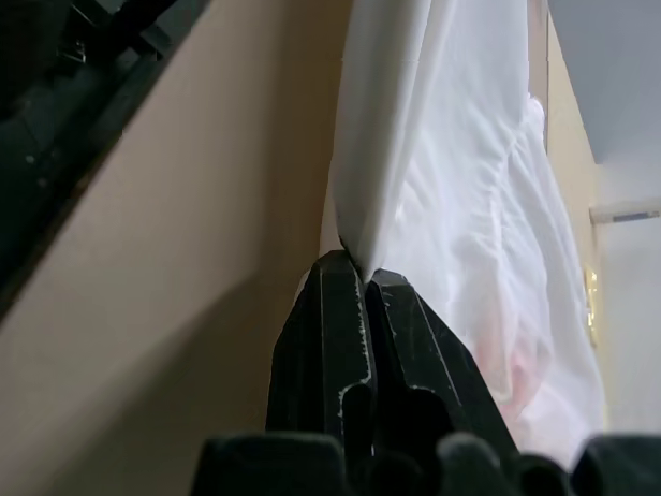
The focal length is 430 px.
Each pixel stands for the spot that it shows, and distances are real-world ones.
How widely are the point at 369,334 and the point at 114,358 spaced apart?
47 mm

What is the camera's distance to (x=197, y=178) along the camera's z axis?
9.5 centimetres

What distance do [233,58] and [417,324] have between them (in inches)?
3.25

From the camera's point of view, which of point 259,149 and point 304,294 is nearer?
point 304,294

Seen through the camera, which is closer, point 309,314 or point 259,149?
point 309,314

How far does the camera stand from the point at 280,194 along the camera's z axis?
0.379 ft

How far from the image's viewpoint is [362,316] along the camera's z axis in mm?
68

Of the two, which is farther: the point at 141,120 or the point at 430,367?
the point at 141,120

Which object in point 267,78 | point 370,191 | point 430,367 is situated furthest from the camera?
point 267,78

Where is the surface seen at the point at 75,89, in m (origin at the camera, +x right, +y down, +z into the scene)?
(-0.492, -0.306, 0.807)

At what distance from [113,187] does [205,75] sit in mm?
38

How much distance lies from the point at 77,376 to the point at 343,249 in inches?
2.12

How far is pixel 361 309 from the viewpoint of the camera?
69mm

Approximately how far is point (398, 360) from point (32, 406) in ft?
0.188

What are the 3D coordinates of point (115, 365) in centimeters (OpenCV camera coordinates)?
(-3.9, 2.1, 7.6)

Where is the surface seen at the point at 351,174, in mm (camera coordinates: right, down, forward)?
(4, -15, 90)

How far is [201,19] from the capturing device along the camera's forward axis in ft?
0.338

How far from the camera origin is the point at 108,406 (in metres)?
0.074

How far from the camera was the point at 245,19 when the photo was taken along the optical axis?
0.377 feet

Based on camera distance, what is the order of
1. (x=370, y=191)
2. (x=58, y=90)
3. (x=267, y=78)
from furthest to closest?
(x=58, y=90) > (x=267, y=78) > (x=370, y=191)

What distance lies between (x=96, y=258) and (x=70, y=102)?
899 mm

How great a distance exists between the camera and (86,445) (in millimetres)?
71

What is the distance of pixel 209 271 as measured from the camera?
0.094 meters
